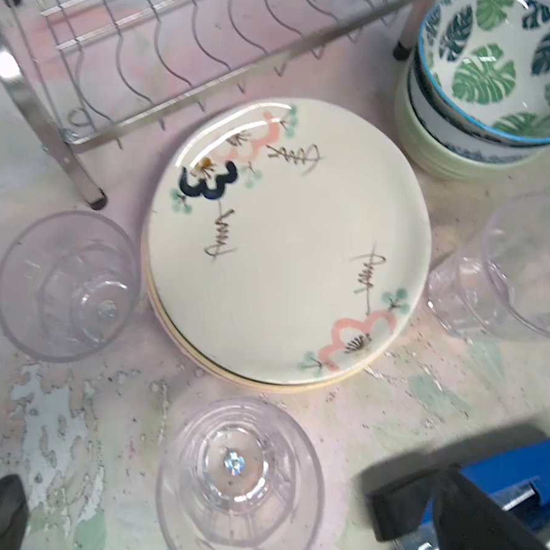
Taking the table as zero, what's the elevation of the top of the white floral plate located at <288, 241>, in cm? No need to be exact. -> 5 centimetres.
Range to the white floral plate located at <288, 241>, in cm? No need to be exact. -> 31 centimetres.
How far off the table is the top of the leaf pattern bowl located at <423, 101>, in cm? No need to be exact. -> 9 centimetres.
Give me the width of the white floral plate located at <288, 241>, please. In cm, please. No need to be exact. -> 20 centimetres.
